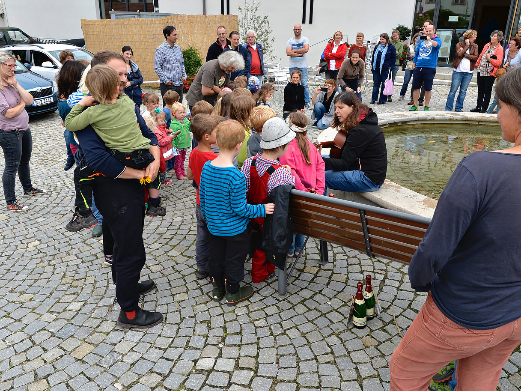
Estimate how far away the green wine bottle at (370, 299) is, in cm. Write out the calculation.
Edges: (366, 275), (372, 318)
Real size ~ 35.3 cm
Size in pixels = sqrt((372 - 366)**2 + (318 - 275)**2) = 43 px
Focal length ~ 420 px
Distance from the camera = focal length * real size / size in pixels = 420 * 35.3 / 43 = 344.8 cm
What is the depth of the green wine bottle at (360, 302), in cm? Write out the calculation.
Edges: (359, 282), (359, 328)
Real size ~ 36.8 cm
Size in pixels = 328 - 282 = 46 px
Distance from the camera = focal length * real size / size in pixels = 420 * 36.8 / 46 = 336.0 cm
